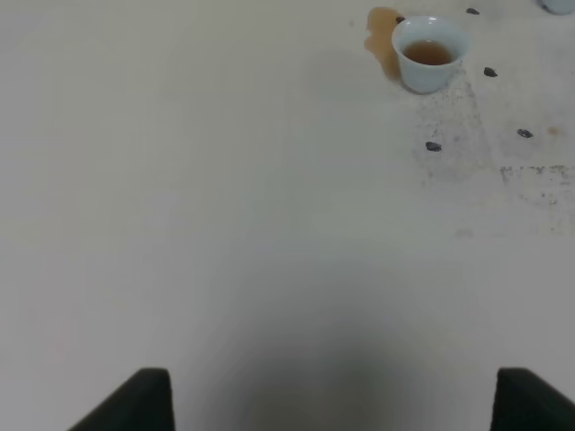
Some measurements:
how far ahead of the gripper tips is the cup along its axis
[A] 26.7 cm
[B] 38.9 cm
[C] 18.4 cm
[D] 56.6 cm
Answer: B
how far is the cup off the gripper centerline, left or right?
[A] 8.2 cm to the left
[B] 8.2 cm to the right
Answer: B
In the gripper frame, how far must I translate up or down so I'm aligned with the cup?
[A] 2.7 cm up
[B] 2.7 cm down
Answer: A
